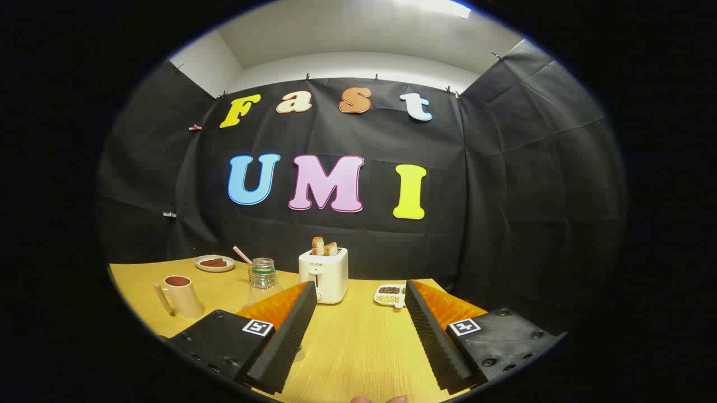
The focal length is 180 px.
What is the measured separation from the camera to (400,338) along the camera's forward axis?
0.28m

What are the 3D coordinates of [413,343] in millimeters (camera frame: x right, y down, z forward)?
(102, 314, 264)

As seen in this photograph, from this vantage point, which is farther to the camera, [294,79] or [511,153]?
[294,79]

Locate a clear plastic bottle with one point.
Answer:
[263,279]

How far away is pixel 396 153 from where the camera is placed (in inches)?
34.92

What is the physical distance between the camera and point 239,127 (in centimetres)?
89.6

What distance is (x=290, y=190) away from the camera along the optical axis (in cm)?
84.4

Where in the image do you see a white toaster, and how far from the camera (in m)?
(325, 274), 0.449 m

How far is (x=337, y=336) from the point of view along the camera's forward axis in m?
0.30

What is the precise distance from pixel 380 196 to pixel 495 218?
57.1 centimetres

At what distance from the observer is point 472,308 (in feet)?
0.27

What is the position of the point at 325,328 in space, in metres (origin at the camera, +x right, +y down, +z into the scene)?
(-0.086, 0.312, 0.328)

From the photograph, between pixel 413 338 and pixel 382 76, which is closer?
pixel 413 338

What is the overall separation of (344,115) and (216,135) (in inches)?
37.00

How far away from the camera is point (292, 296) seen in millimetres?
113

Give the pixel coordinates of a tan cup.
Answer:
[182, 295]

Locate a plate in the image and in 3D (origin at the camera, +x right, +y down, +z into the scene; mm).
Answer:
[215,263], at (-655, 278, 585)

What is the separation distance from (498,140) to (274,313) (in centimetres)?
104.1

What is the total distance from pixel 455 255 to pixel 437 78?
1446mm

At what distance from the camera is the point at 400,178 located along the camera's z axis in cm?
86.7

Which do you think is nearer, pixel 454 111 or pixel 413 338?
pixel 413 338

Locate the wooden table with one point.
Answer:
(353, 341)
